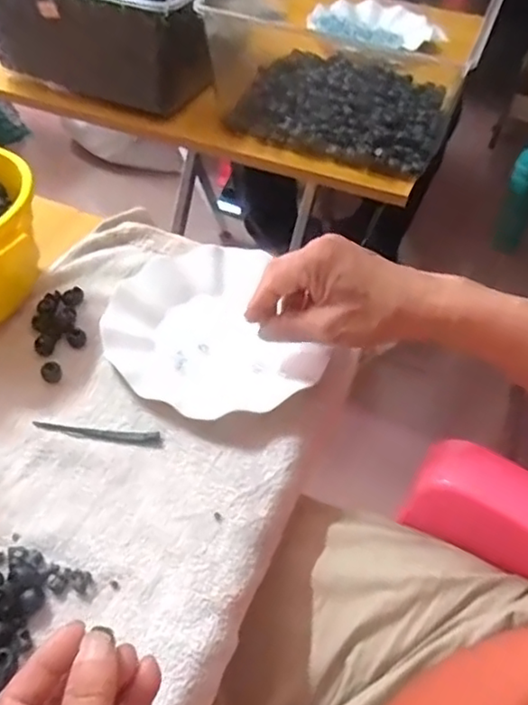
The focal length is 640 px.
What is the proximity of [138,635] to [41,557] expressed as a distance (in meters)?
0.08

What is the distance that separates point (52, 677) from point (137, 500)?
14.1 cm

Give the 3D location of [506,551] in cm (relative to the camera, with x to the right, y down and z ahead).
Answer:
(17.6, 14.5, 46.6)

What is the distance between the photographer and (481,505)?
17.92 inches

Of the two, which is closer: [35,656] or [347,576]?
[35,656]

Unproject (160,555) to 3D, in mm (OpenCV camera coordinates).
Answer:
(-66, 128, 399)

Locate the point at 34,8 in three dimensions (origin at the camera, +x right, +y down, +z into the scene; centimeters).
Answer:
(-26.6, -39.7, 74.1)

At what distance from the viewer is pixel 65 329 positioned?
519mm

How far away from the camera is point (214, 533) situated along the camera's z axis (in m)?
0.41

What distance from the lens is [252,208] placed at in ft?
4.10

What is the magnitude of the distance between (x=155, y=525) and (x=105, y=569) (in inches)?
1.63

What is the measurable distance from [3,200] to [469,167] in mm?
1322

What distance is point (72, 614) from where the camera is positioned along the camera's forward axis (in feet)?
1.23

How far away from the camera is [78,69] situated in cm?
79.4

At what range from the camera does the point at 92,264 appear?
581mm

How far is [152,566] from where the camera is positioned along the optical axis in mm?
394

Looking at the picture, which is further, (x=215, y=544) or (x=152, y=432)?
(x=152, y=432)

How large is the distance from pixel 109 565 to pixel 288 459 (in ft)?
0.47

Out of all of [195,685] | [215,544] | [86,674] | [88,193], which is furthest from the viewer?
[88,193]

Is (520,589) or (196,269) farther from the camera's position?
(196,269)

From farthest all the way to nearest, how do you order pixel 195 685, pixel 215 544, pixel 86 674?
pixel 215 544 → pixel 195 685 → pixel 86 674

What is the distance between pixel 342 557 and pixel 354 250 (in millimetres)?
218

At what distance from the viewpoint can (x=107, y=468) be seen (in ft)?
1.45
